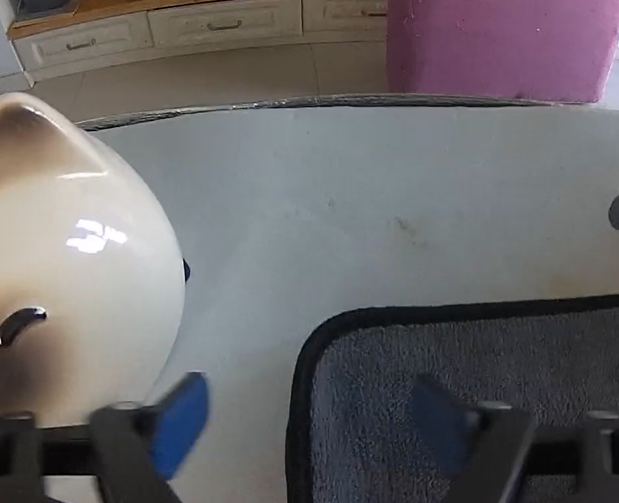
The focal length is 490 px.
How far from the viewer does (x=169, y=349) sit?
19.5 cm

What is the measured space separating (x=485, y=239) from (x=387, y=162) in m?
0.067

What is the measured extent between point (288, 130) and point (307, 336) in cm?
12.8

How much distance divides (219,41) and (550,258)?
146.8 centimetres

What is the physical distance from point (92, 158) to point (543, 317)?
0.633ft

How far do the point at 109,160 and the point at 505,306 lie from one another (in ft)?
0.567

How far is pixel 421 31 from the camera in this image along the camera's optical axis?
45.92 inches

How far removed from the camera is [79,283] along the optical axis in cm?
13.7

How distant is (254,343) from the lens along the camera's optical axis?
0.669ft

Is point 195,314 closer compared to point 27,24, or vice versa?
point 195,314

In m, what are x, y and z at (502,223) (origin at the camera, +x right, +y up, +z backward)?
(0.098, 0.015, -0.238)

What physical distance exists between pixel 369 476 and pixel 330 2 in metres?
1.483

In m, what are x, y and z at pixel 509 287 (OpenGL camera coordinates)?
(0.094, -0.016, -0.218)

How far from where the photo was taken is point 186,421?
0.373 ft

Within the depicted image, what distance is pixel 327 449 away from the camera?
16.6cm

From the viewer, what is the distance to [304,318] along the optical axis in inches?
8.27

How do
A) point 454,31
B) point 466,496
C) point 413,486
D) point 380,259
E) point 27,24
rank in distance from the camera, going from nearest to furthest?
1. point 466,496
2. point 413,486
3. point 380,259
4. point 454,31
5. point 27,24

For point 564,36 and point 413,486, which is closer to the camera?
point 413,486

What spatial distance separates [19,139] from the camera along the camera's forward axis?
0.123m

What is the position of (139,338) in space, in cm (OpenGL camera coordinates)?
(-6.1, -3.1, -16.8)

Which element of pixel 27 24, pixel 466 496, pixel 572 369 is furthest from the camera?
pixel 27 24

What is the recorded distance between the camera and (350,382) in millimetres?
183

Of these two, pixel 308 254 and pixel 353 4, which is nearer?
pixel 308 254
